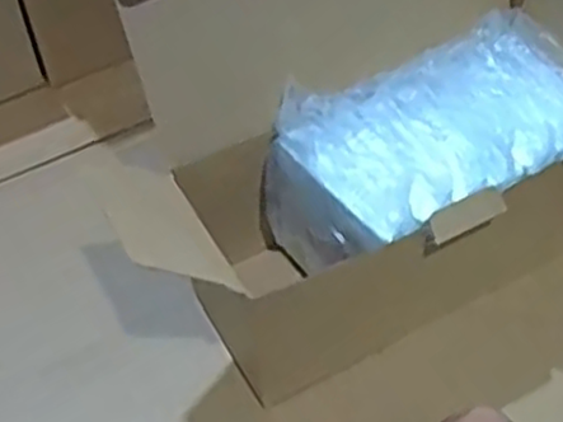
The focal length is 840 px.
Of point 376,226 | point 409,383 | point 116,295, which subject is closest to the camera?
point 376,226

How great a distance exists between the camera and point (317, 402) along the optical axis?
1.416ft

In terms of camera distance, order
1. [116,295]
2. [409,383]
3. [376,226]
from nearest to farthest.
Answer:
[376,226]
[409,383]
[116,295]

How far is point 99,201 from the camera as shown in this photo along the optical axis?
0.527 meters

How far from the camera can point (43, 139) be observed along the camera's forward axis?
22.05 inches

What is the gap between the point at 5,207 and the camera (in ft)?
1.754

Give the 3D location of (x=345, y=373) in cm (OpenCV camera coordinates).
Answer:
(3.3, 8.4, 43.8)

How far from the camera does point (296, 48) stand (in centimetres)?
43.7

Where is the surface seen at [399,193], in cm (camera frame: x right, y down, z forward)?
(5.4, -0.8, 38.0)

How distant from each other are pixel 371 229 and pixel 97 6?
11.67 inches

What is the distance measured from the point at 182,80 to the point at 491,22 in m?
0.173

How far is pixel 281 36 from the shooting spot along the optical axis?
1.404 ft

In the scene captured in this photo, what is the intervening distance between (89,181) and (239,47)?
163mm

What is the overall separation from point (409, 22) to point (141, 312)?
22.0 centimetres

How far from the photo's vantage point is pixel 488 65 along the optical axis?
436 millimetres

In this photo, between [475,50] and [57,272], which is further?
[57,272]

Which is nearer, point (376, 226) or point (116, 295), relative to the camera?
point (376, 226)

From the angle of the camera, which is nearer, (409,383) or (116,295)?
(409,383)

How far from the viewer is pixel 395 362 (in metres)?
0.439

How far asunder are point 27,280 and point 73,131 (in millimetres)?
116

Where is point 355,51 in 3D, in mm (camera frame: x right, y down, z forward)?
(40, -87, 455)

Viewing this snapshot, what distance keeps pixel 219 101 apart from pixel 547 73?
17.2 centimetres

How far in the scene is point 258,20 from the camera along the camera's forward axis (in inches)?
16.40
